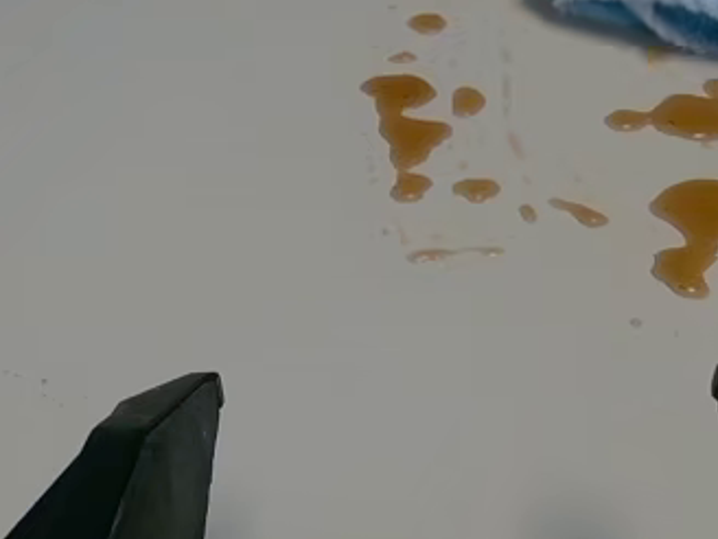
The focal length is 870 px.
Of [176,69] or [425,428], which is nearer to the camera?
[425,428]

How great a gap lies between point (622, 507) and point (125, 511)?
132 millimetres

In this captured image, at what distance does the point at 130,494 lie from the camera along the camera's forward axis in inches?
3.57

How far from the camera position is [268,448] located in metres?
0.20

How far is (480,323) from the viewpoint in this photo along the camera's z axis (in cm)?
22.9

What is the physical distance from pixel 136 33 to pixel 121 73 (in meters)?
0.03

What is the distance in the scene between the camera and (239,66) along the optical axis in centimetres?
32.4

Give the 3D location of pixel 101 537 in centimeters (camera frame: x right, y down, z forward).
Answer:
(-2.5, 2.6, 8.4)

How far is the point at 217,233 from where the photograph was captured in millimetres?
259

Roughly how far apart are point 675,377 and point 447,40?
0.17 m

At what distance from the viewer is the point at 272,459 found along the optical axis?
0.20 m

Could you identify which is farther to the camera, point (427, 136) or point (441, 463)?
point (427, 136)

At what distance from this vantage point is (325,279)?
9.62 inches

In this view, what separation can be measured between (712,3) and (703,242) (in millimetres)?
106

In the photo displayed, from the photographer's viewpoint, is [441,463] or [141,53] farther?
[141,53]

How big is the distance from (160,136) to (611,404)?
0.562 feet

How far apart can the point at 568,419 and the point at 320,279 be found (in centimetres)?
8.0

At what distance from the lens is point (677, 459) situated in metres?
0.20

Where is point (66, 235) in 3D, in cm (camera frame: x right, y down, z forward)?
(-8.5, -0.9, 25.9)

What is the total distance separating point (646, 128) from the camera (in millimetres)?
288

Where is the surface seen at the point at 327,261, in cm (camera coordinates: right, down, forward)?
(-0.9, -0.2, 25.0)
